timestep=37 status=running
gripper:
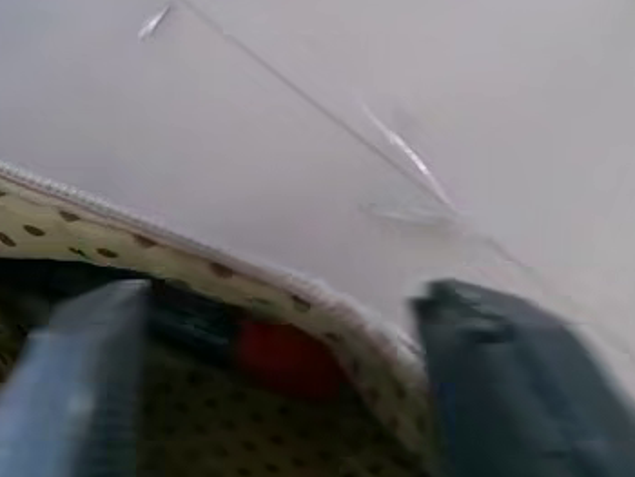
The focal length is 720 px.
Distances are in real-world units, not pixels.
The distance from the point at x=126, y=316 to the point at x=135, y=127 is 7.9 inches.
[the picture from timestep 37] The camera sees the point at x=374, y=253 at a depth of 10.5 inches.
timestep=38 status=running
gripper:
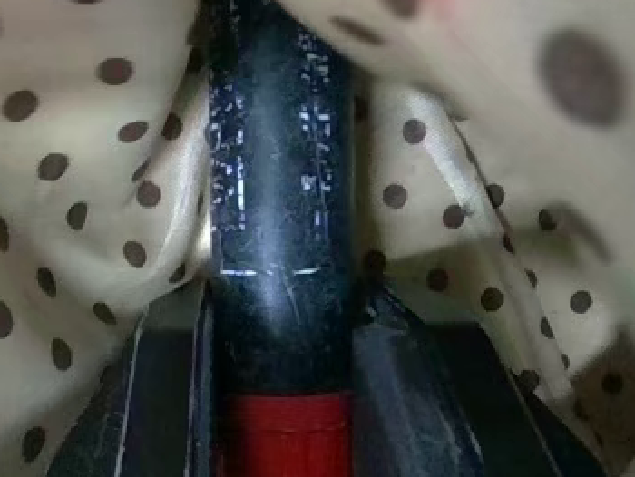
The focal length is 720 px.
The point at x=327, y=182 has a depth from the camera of 3.4 inches.
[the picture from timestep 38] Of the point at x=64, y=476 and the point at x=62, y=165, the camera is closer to the point at x=64, y=476.
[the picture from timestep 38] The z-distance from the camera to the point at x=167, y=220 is 3.8 inches.
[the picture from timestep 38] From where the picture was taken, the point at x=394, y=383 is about 3.0 inches away.
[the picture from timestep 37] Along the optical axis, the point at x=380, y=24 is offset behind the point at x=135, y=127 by 2.7 inches.
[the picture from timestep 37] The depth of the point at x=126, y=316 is 3.3 inches.
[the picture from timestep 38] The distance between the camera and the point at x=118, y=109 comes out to 3.4 inches.
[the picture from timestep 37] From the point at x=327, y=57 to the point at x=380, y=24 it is 1.5 inches.
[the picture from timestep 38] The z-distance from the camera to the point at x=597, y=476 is 2.7 inches.
